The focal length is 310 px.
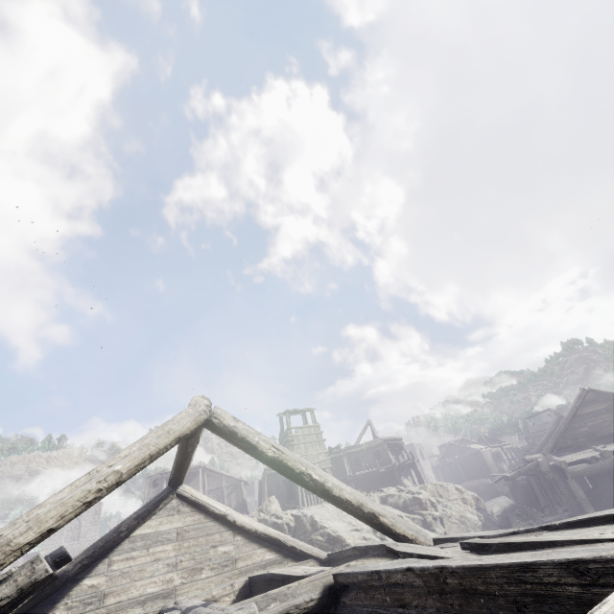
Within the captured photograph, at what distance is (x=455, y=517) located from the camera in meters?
22.3

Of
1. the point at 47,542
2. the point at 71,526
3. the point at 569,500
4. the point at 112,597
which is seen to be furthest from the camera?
the point at 71,526

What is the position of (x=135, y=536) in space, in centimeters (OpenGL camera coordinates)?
(-433, -581, -777)

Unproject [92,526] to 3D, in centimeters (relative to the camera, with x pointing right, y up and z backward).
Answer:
(-2979, -3046, -4266)

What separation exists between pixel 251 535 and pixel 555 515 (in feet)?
70.8

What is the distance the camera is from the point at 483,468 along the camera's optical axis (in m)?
57.8

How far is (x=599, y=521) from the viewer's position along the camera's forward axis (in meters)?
4.23

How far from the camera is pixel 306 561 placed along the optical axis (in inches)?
352

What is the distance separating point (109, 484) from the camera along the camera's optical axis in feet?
14.6

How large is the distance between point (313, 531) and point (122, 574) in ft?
39.8

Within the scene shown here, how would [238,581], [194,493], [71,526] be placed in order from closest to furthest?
[238,581] < [194,493] < [71,526]

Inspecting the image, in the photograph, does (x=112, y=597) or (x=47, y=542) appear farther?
(x=47, y=542)

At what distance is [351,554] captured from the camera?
27.1ft

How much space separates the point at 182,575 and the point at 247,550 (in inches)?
67.2

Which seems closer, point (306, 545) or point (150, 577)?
point (150, 577)

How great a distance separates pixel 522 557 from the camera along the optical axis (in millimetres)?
3016

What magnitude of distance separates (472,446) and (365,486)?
39.4m

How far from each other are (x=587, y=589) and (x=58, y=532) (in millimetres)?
59015

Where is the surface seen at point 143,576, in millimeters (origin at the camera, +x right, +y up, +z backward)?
(-3923, -6454, -7363)

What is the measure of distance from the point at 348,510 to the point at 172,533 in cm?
529

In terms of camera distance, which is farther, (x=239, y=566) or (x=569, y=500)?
(x=569, y=500)

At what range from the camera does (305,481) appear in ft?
19.1

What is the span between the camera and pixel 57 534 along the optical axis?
40.7m
